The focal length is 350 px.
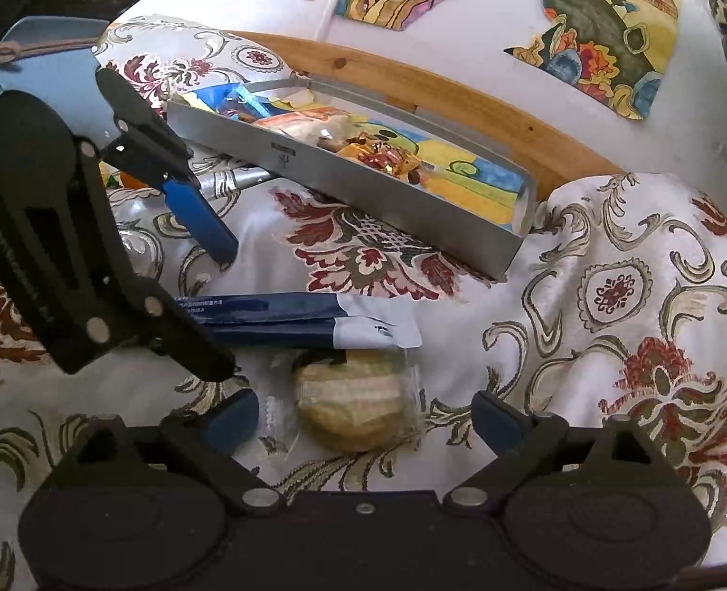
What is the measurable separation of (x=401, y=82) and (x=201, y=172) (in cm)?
30.4

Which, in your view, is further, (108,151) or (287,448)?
(287,448)

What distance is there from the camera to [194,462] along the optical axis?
62 millimetres

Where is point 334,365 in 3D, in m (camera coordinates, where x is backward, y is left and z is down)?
(-0.156, 0.013, 0.031)

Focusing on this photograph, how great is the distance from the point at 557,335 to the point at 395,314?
103 mm

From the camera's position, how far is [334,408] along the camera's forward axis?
139 mm

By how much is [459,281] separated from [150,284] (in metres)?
0.173

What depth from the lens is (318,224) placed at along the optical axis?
230 millimetres

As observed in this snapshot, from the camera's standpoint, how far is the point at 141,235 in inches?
7.55

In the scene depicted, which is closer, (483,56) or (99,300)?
(99,300)

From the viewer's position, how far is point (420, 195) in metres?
0.221

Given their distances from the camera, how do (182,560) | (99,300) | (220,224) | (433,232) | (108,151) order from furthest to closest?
1. (433,232)
2. (220,224)
3. (108,151)
4. (99,300)
5. (182,560)

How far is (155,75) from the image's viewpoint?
313 millimetres

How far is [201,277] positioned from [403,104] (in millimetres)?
384

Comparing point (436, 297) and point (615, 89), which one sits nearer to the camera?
point (436, 297)

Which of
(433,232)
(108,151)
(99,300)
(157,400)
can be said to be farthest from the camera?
(433,232)

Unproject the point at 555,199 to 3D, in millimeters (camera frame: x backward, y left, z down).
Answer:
(-306, -189, -96)

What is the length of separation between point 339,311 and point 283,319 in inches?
1.08

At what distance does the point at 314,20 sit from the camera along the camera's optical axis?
481 millimetres

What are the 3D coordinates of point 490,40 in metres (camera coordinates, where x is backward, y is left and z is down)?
(-0.408, -0.189, -0.388)

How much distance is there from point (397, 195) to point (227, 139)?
0.527ft

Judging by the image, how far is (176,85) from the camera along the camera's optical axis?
312 mm

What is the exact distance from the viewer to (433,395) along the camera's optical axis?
16.5 centimetres
